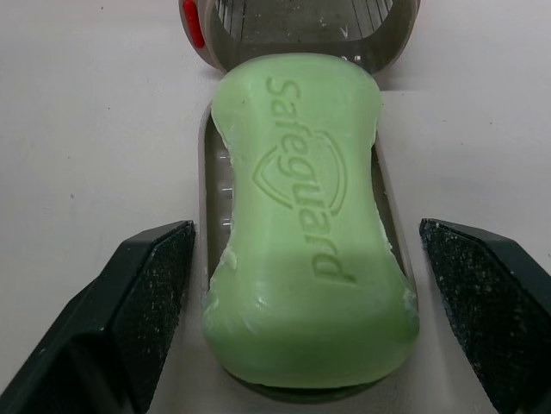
farther from camera (pixel column 145, row 118 vs the green moulded soap bar at column 310, row 216) = pixel column 145, row 118
pixel column 244, row 354 depth value (m) = 0.07
pixel column 322, row 268 distance to camera (m) = 0.07
lens-to-pixel column 346, row 144 distance (m) = 0.09
pixel column 369, row 190 range from camera (m) = 0.09
